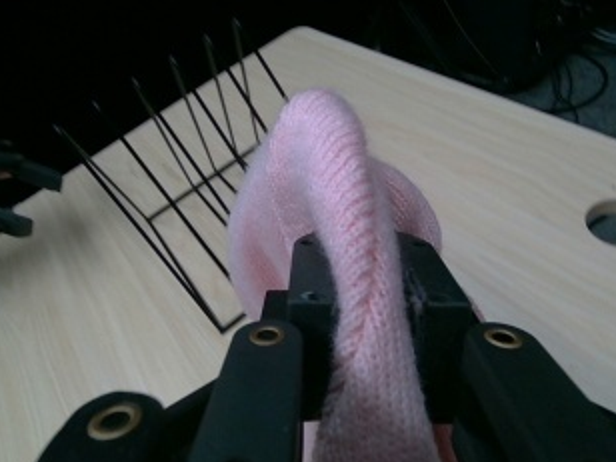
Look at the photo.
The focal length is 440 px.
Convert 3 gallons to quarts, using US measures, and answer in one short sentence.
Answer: 3 US gallons is 12 quarts.
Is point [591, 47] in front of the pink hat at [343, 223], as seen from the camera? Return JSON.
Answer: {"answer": false}
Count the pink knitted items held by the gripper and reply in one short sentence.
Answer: There is one pink knitted item in the gripper.
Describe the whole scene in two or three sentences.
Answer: A black gripper is holding a soft pink knitted item above a light wood-toned tabletop. Behind it on the table is a black wire rack with upright prongs. The background is dark, with some cables visible beyond the table's edge at the upper right.
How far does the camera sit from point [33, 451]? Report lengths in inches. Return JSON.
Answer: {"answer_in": 13.9}
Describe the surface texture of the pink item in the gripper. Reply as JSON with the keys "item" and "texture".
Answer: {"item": "pink fabric item", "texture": "knitted"}
